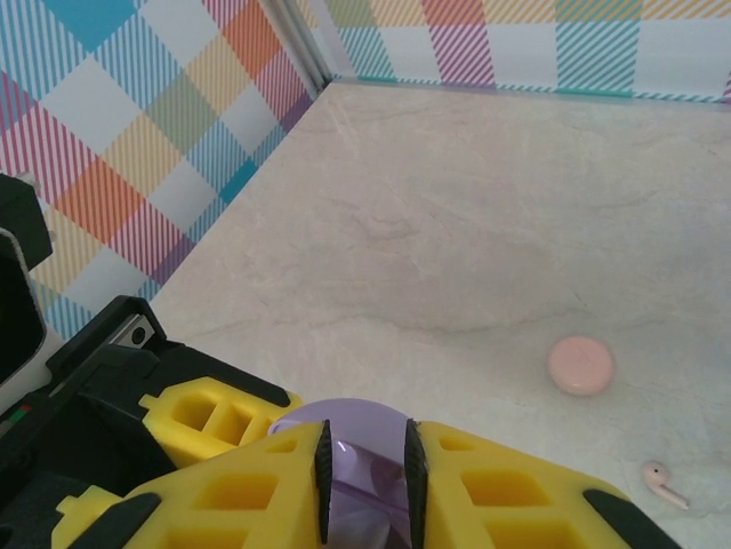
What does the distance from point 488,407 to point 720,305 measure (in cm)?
20.6

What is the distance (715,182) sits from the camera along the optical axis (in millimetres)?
423

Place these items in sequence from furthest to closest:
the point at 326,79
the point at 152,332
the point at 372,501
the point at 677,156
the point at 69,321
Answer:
the point at 326,79, the point at 69,321, the point at 677,156, the point at 152,332, the point at 372,501

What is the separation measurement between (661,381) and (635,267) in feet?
0.356

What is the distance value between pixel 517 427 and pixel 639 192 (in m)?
0.267

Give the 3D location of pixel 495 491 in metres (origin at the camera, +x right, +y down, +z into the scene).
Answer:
(0.021, 0.034, 0.070)

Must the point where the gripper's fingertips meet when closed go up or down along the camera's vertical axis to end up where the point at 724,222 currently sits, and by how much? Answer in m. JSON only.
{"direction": "up", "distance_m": 0.083}

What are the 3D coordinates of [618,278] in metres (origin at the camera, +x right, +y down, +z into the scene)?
(0.237, 0.002, 0.409)

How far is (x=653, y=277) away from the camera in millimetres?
397

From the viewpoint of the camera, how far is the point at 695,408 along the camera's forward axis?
33.3cm

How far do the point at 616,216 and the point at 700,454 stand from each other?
22.4 centimetres

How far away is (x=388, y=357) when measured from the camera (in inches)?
17.88

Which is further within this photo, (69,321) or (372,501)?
(69,321)

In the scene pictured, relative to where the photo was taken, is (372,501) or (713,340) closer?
(372,501)

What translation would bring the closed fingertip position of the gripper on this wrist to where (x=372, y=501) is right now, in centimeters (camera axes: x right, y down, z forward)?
(0.1, 1.3, 0.3)

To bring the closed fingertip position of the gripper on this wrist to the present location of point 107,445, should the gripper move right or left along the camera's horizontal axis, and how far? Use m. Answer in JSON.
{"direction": "left", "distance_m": 0.084}

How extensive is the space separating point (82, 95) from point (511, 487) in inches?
26.27

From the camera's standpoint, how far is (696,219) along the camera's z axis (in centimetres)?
41.1

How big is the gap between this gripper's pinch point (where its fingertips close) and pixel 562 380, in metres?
0.323

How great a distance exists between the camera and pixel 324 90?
0.778m

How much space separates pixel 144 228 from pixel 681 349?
0.674m

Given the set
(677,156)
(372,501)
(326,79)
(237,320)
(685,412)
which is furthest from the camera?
(326,79)

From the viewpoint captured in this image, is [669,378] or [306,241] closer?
[669,378]

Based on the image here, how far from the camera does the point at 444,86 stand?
676 millimetres

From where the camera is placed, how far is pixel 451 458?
0.236ft

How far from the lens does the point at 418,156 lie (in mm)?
598

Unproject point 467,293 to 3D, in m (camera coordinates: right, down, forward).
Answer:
(0.110, 0.018, 0.460)
